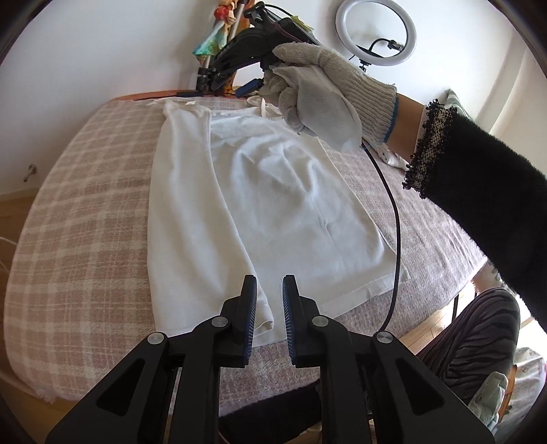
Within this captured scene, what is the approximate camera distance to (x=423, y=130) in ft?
0.42

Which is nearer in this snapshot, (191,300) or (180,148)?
(191,300)

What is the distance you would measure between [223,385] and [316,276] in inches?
5.23

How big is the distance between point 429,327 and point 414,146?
0.730 ft

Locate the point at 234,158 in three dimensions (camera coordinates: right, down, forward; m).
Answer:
(-0.048, -0.092, 0.275)

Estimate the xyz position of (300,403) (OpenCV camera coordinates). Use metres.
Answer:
(0.025, 0.145, 0.126)

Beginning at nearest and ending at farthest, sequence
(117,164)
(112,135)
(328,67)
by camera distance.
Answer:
(328,67), (117,164), (112,135)

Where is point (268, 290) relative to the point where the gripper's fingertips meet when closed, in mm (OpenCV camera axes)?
(-1, 22, 48)

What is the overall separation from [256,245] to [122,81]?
0.60m

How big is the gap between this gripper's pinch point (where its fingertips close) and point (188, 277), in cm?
7.7

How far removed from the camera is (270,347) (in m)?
0.15

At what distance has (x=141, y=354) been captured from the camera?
0.05 metres

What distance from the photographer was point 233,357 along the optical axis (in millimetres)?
63

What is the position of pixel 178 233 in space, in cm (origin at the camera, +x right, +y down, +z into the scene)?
(-8.7, 0.6, 18.7)

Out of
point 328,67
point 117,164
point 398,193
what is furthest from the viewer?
point 398,193

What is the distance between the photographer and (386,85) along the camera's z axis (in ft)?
0.46

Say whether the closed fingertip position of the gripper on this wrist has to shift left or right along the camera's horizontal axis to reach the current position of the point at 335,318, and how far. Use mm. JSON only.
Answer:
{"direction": "right", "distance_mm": 62}

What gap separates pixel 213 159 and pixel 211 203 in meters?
0.08

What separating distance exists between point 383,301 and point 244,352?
7.85 inches

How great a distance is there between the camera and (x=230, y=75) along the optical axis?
245 mm

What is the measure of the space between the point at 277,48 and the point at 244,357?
0.26 m

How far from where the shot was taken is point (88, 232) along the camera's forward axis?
0.16 m

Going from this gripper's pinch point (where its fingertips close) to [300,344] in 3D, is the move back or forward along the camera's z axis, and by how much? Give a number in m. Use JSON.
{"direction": "back", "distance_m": 0.062}

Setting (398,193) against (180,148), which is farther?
(398,193)

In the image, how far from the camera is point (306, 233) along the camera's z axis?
0.23m

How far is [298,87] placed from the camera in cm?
16.8

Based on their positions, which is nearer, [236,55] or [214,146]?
[236,55]
